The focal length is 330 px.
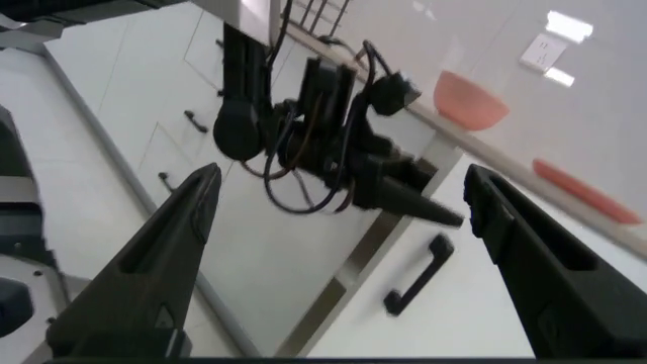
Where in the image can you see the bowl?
(470,99)

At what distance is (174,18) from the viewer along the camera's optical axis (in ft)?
3.510

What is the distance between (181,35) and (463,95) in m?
0.901

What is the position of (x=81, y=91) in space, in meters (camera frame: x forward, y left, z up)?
(1.512, 1.111, 0.432)

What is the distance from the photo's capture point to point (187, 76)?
103.3 cm

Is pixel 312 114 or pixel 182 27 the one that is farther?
pixel 182 27

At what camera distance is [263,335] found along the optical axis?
32.28 inches

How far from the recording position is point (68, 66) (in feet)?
5.284

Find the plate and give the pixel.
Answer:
(586, 189)

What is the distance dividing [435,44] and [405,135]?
0.723 metres

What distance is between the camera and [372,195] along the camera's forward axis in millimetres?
309

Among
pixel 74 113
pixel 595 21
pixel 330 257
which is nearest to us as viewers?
pixel 330 257

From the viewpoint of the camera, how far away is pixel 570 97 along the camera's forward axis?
92.9 cm

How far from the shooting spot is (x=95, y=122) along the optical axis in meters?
1.404

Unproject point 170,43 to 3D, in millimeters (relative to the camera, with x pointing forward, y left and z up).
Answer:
(1084, 500, 466)

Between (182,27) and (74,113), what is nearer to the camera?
(182,27)

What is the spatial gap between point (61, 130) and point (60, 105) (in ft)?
0.742

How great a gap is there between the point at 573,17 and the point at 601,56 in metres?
0.137

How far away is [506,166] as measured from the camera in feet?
1.653
